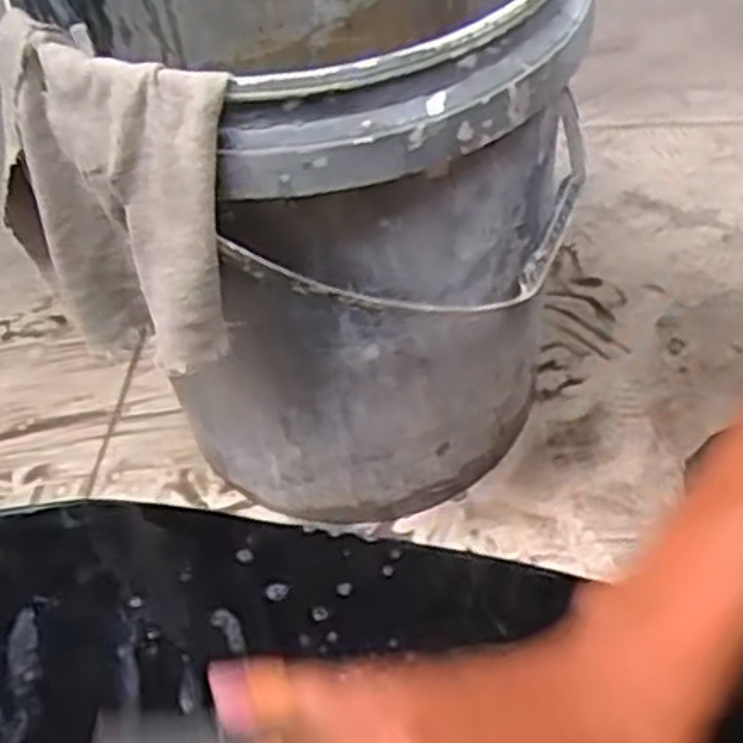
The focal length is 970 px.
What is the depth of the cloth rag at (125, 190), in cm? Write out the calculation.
Endpoints: (5, 12), (214, 359)
Actual span ≈ 19.9 cm
Apparent span = √((214 - 5)² + (359 - 12)²) = 405 px
Depth = focal length · actual span / apparent span = 970 · 19.9 / 405 = 47.7 cm
